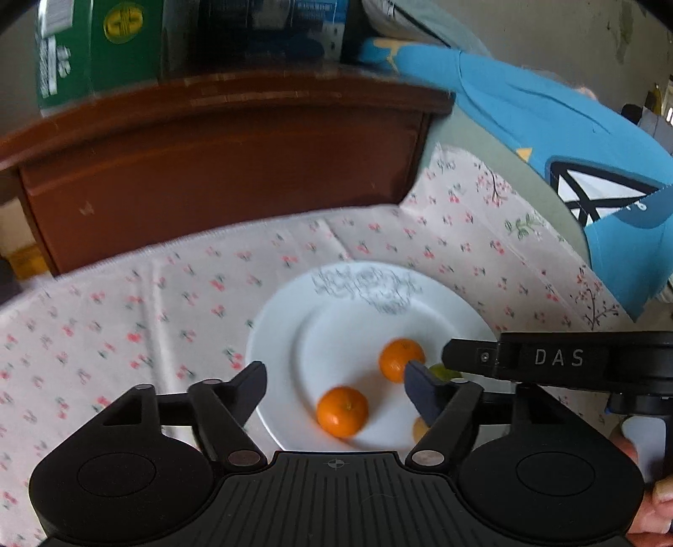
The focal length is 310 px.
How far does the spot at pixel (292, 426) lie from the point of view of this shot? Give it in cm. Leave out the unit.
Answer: 18.1
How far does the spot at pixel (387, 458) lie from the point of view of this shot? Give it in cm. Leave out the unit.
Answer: 6.1
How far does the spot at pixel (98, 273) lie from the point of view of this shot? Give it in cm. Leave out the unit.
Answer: 24.8
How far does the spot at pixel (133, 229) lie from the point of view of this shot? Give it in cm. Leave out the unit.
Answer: 25.7
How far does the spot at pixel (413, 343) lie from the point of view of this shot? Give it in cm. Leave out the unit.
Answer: 21.9
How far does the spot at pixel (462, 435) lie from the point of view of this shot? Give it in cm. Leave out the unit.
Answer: 6.9
